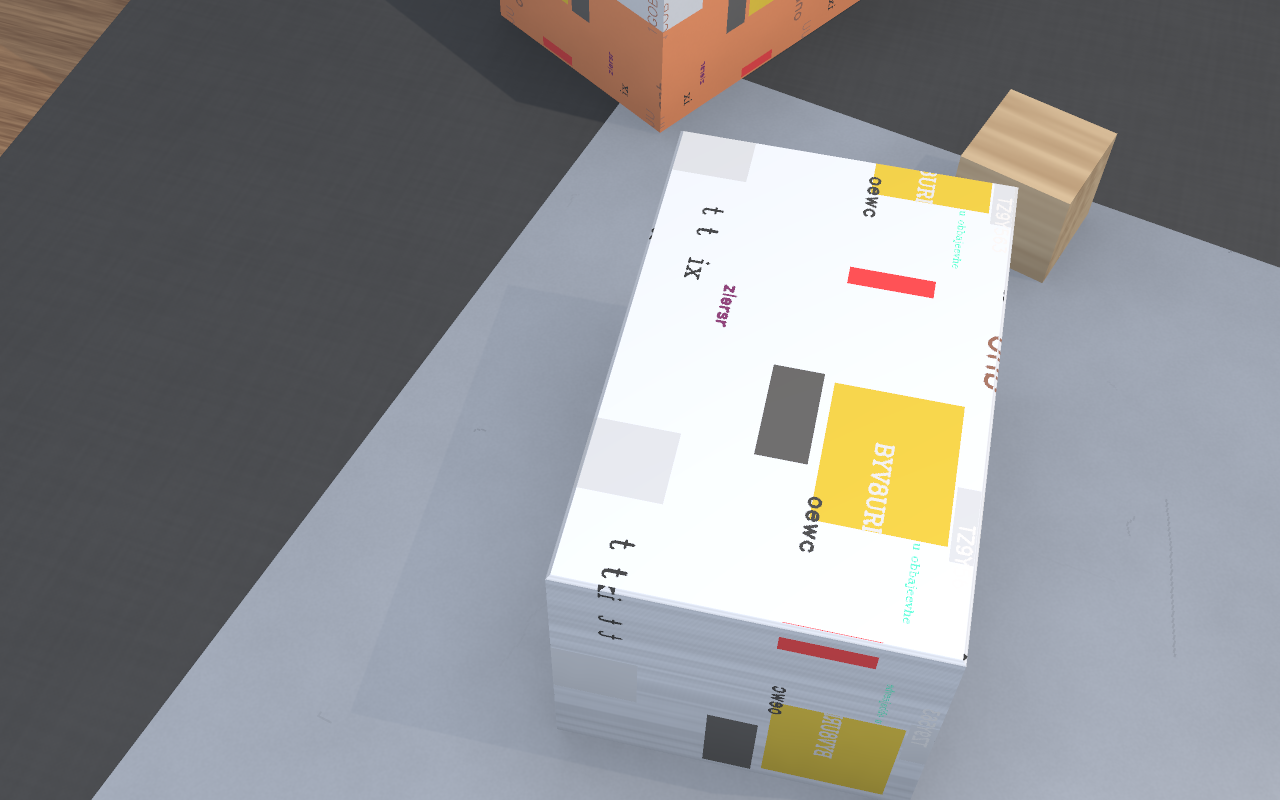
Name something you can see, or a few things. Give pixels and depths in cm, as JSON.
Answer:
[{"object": "block", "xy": [1042, 172], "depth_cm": 38.8}]

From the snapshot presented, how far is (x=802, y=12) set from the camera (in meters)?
0.454

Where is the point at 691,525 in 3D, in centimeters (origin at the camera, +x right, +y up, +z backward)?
(1.0, -2.3, -28.1)

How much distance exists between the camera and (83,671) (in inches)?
13.24

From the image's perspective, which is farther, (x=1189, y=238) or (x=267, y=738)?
(x=1189, y=238)

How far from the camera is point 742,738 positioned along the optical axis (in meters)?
0.310

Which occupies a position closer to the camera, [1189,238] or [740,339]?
[740,339]

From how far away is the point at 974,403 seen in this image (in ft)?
0.978

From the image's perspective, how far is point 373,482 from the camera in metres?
0.366

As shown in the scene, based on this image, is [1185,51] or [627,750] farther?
[1185,51]

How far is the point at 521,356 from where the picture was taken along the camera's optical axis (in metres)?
0.390

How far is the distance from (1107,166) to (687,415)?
0.200 metres

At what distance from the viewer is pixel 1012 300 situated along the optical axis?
15.87 inches

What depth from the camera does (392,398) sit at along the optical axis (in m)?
0.382

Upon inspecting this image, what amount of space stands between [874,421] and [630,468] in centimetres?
4.9

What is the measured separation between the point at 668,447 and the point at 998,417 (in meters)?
0.124

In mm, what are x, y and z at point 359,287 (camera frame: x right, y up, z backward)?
(-76, 30, -404)

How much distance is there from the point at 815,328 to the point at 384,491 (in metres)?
0.119
